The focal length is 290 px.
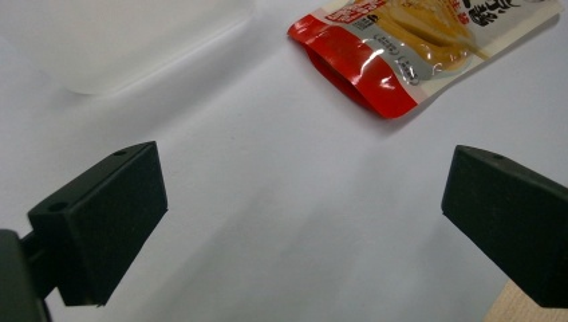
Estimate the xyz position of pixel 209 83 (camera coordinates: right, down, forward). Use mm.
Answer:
(-43, -45, 168)

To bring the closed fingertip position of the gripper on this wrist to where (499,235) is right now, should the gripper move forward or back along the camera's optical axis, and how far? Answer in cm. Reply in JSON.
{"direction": "back", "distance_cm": 4.1}

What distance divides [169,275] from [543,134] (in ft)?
0.631

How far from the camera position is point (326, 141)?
0.488 feet

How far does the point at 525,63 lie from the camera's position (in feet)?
0.557

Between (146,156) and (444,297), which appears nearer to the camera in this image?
(146,156)

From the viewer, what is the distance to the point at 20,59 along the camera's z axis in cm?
18.2

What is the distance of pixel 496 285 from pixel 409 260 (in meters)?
0.034

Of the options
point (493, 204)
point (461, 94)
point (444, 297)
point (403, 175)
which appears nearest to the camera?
point (493, 204)

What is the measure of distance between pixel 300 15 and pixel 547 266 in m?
0.185

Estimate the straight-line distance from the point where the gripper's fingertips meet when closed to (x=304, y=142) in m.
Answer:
0.039

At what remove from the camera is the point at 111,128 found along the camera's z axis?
156mm

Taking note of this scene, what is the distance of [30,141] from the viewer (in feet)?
0.504

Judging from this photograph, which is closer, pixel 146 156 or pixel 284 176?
pixel 146 156

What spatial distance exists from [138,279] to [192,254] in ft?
0.078

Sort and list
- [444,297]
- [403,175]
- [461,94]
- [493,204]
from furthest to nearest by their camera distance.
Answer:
[461,94]
[403,175]
[444,297]
[493,204]

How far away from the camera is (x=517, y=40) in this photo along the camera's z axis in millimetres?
178

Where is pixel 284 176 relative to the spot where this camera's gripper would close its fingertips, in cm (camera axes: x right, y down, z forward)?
(-1.0, 0.5, 2.9)

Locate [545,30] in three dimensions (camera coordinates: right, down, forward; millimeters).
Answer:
(165, -82, 182)

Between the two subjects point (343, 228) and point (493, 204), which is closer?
point (493, 204)

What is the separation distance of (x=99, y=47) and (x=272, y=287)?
140 millimetres

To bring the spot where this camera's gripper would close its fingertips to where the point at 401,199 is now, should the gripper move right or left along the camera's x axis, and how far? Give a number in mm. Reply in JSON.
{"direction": "right", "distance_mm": 44}

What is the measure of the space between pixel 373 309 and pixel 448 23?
15.6 cm

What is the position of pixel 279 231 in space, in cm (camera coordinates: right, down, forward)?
(-0.2, 3.1, 12.8)

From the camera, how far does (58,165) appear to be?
0.147m

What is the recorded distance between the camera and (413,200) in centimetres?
13.3

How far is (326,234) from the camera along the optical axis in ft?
0.416
